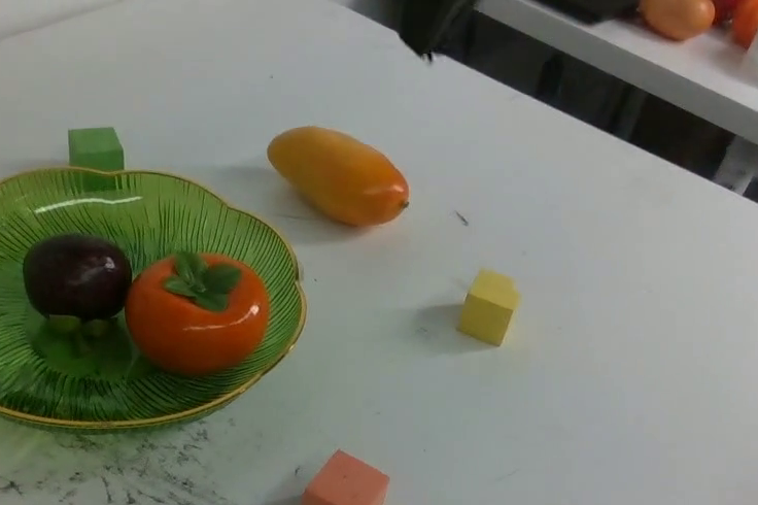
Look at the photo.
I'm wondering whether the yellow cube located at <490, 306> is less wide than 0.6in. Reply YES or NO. NO.
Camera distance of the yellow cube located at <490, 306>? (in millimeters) 663mm.
